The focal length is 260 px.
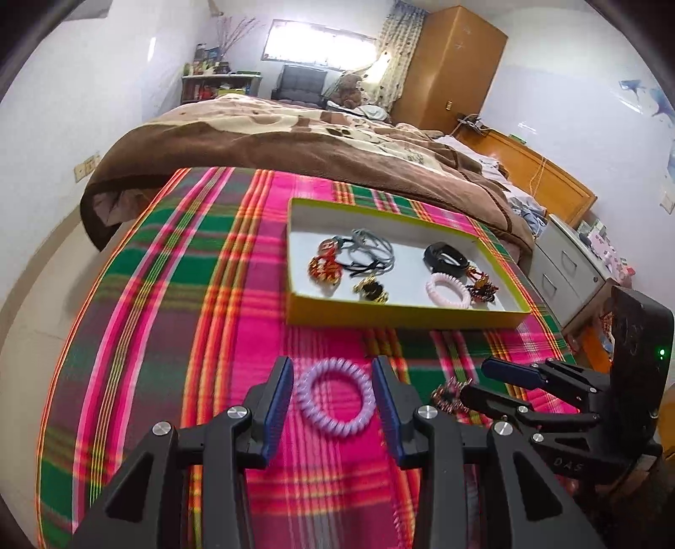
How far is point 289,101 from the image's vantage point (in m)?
1.858

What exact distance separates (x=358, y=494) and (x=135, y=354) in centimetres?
17.4

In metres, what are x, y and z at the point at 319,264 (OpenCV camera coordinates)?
(-0.014, -0.028, 0.240)

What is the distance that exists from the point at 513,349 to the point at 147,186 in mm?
869

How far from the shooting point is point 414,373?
193mm

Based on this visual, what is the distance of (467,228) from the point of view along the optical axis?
17.34 inches

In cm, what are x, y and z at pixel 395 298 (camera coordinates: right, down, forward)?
(5.9, 0.3, 24.7)

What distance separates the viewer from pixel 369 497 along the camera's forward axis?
0.121 metres

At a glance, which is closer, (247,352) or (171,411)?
(171,411)

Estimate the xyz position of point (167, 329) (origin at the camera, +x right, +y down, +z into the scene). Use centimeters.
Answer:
(-12.3, 2.5, 16.2)

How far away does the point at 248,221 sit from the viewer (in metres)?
0.277

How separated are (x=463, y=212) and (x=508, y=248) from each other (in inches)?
11.74

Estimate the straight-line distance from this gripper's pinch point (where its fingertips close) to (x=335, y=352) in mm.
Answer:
59

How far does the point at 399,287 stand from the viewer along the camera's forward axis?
259mm

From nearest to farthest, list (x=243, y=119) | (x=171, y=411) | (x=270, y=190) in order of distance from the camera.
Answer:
(x=171, y=411) < (x=270, y=190) < (x=243, y=119)

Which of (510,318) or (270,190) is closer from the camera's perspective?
(510,318)

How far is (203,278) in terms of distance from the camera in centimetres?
20.4

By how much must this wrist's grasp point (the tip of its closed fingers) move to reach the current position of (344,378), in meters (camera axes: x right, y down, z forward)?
(0.007, 0.024, 0.046)

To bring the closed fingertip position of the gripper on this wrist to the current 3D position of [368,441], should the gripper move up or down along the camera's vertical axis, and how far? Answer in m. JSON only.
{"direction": "down", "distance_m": 0.059}

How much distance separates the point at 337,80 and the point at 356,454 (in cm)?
297.7

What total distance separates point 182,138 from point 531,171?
1898 mm

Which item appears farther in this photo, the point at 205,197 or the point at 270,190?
the point at 270,190

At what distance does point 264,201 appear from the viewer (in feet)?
1.037

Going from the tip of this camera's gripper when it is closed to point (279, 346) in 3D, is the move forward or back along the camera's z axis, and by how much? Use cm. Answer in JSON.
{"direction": "forward", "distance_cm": 5.1}

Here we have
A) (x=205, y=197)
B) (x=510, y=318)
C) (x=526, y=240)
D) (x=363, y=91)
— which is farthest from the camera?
(x=363, y=91)

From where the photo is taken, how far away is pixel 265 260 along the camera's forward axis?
238 millimetres

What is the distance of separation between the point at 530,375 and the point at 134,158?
901 mm
